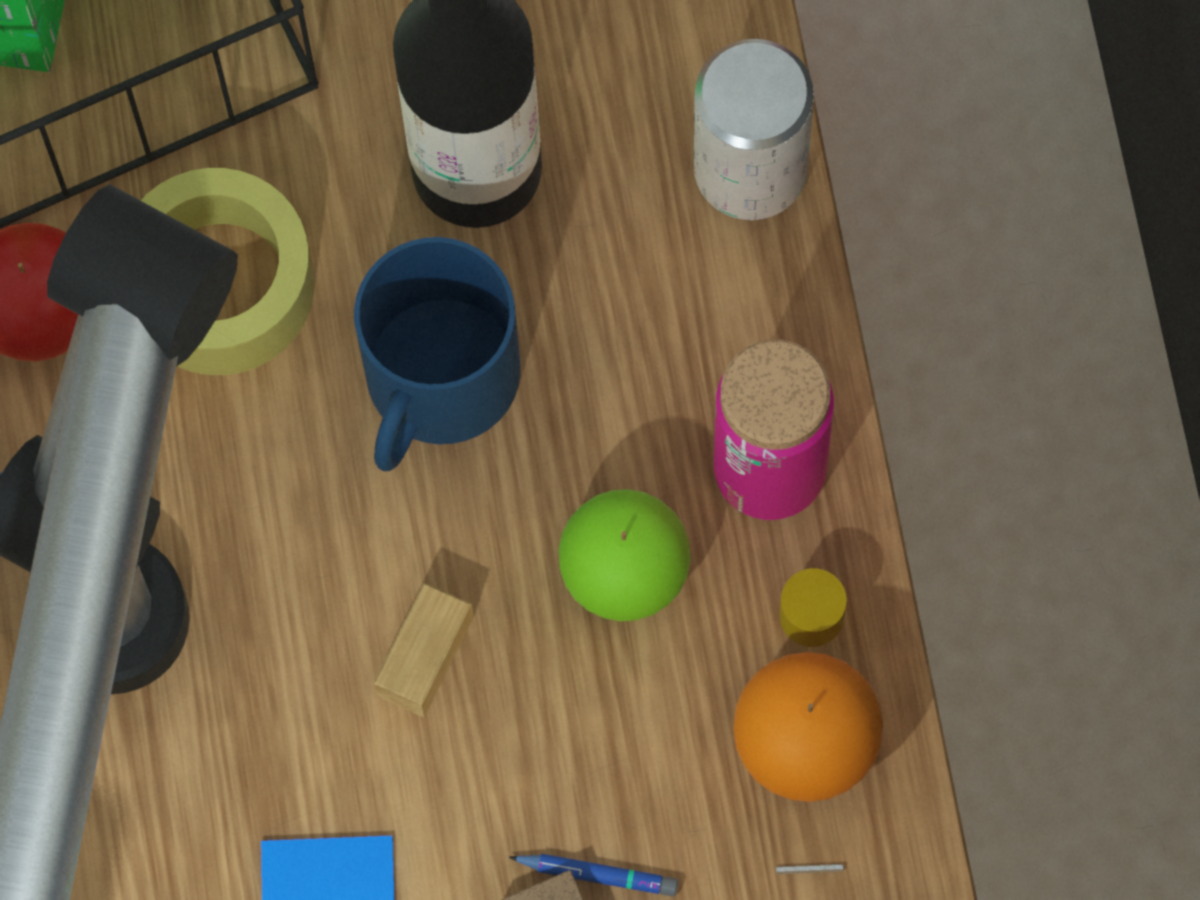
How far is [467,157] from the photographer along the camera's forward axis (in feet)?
8.29

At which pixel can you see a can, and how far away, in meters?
(752, 128), 2.522 meters

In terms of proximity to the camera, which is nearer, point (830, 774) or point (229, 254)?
point (229, 254)

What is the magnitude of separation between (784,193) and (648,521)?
0.22 m

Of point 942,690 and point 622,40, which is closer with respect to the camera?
point 622,40

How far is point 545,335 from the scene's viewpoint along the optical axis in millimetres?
2617

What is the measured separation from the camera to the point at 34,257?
256.0 centimetres

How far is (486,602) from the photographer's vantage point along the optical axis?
8.433 feet

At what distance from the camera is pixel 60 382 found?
2316 millimetres

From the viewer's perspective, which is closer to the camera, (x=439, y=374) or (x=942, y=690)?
(x=439, y=374)

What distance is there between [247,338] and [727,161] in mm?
288

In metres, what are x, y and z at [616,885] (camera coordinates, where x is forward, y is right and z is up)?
(2.514, 0.009, -0.240)

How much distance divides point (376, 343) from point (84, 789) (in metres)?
0.46

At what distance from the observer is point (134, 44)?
105.28 inches

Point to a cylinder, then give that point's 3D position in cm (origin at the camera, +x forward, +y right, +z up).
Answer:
(812, 607), at (253.1, 11.8, -8.8)

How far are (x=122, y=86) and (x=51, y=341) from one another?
0.495 feet

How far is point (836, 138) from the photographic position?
3.34 meters

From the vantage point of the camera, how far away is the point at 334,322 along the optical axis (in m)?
2.62

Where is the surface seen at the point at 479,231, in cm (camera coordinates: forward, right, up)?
(263.6, -7.0, 12.6)
